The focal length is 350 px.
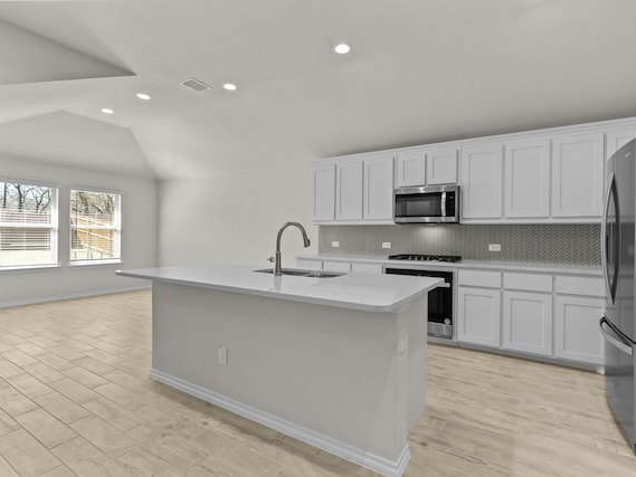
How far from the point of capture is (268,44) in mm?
3155

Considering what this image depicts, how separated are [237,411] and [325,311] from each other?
39.8 inches

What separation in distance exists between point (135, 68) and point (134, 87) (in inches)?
21.6

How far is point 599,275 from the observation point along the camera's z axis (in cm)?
296

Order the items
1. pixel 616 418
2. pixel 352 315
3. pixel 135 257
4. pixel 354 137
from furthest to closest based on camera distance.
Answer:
pixel 135 257 → pixel 354 137 → pixel 616 418 → pixel 352 315

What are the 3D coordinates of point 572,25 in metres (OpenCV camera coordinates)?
(1.84, -1.54, 2.49)

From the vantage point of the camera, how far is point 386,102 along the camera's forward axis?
149 inches

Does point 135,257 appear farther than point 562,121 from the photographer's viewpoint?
Yes

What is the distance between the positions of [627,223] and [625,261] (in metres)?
0.22

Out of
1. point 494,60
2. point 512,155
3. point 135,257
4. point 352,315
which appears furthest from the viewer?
point 135,257

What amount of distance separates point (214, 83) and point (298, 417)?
3503 mm

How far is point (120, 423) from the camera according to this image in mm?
2259

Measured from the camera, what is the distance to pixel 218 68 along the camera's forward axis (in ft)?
11.9

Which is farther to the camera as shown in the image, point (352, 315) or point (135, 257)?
point (135, 257)

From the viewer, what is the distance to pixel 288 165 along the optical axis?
5.88m

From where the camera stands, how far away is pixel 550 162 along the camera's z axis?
10.9 ft

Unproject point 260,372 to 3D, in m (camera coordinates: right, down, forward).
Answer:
(-0.36, 0.86, 2.28)

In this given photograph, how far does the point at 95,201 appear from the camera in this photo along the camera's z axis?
6856 mm

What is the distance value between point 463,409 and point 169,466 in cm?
185

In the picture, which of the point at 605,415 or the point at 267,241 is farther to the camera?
the point at 267,241

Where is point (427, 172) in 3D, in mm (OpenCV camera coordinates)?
(1263, -758, 4017)

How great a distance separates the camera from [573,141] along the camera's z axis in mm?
3203

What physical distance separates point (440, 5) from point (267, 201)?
4.21 meters
